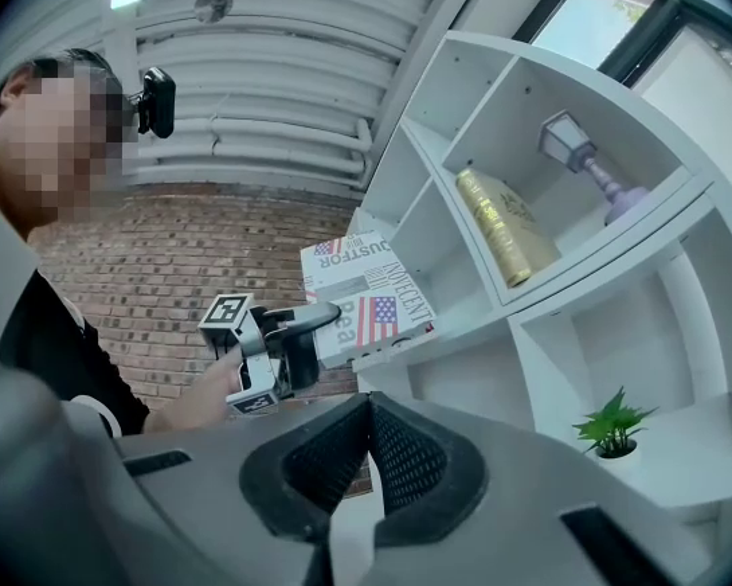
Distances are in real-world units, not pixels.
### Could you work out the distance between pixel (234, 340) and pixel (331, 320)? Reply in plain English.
A string stretched from pixel (234, 340) to pixel (331, 320) would measure 14.0 cm.

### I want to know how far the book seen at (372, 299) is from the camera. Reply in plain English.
The book seen at (372, 299) lies at roughly 29.9 cm from the camera.

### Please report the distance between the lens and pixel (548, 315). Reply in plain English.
Measured from the camera, pixel (548, 315) is 20.7 cm away.

